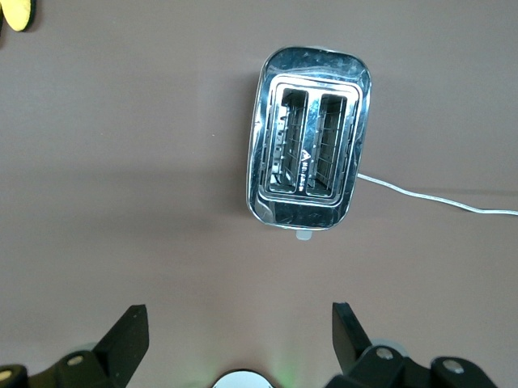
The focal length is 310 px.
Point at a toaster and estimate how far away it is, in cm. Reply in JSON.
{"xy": [312, 162], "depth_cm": 43.4}
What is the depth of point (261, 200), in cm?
43.8
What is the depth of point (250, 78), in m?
0.573
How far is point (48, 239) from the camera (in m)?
0.625
